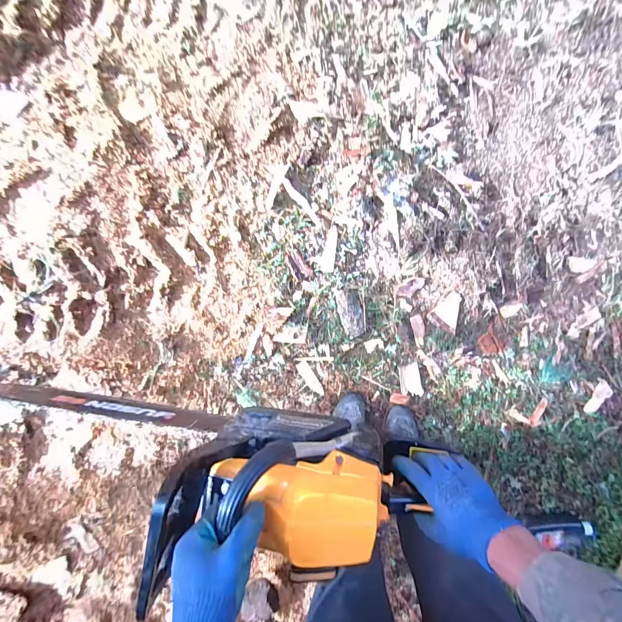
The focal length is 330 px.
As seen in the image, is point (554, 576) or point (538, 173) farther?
point (538, 173)

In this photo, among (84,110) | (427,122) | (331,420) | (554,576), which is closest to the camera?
(554,576)

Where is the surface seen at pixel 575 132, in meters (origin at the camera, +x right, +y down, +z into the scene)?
(0.928, -0.629, 1.061)

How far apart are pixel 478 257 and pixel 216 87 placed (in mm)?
934

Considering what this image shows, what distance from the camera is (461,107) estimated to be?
1062 mm

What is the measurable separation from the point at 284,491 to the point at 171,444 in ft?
2.27

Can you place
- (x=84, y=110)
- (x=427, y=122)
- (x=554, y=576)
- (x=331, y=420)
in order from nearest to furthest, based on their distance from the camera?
(x=554, y=576) → (x=331, y=420) → (x=84, y=110) → (x=427, y=122)

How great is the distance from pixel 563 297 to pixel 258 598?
134.7cm

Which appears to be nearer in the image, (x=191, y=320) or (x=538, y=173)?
(x=191, y=320)

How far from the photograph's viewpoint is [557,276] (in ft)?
3.47

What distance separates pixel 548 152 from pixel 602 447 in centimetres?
106.9

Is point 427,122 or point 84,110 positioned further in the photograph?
point 427,122

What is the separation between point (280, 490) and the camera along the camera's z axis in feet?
1.44

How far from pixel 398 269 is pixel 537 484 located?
0.90 meters

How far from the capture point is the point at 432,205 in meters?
1.02

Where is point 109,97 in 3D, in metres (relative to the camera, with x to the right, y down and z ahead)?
(-0.543, -0.587, 0.944)

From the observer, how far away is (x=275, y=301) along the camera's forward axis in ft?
3.27

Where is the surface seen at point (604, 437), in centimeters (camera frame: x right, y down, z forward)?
(106.0, 45.6, 112.8)

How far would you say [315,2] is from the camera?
3.241 ft

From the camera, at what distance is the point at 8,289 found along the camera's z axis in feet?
3.00

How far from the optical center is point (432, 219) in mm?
1007

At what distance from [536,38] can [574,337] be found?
105.4 centimetres

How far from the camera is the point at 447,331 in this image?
3.417 feet
